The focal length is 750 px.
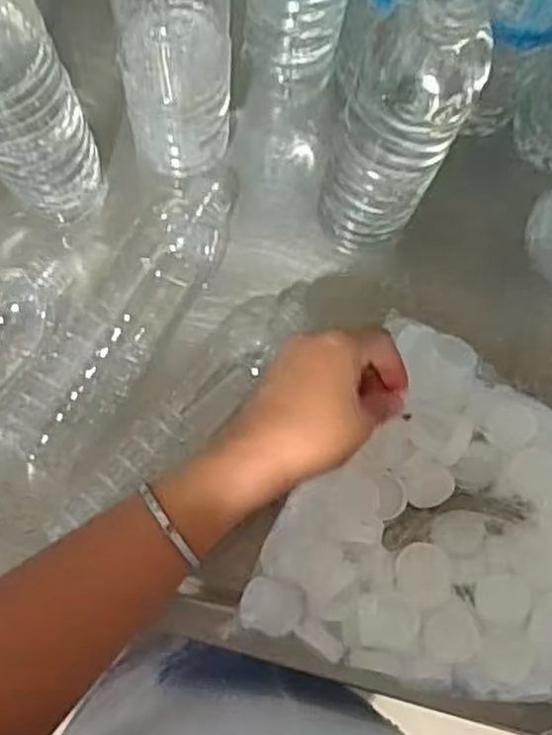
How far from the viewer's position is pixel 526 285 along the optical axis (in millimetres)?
533

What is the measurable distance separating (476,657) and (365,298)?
0.240m

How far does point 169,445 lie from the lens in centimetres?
42.8

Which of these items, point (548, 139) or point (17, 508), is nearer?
point (17, 508)

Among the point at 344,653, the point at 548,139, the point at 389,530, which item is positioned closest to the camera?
the point at 344,653

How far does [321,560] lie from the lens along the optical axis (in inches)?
16.98

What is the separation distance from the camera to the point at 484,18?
1.437ft

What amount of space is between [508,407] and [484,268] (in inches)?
4.58

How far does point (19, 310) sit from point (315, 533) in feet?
0.781

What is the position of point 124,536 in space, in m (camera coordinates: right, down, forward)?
(-0.074, 0.084, 0.348)

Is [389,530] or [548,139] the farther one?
[548,139]

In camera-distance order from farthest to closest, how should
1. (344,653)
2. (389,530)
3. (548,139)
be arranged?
(548,139), (389,530), (344,653)

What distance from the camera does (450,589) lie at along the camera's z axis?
435 mm

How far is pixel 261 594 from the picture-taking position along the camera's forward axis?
432 mm

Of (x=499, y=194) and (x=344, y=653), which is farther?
(x=499, y=194)

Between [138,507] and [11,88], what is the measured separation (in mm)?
214

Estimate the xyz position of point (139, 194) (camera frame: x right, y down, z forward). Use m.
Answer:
(-0.097, -0.114, 0.545)

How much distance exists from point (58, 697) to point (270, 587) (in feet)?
0.479

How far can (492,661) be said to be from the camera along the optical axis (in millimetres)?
418

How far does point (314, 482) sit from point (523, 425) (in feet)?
0.435

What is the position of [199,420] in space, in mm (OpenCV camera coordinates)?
(-48, 38, 459)

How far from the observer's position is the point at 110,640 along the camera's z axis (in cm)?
34.1

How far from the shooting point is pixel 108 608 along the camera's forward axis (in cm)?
34.1
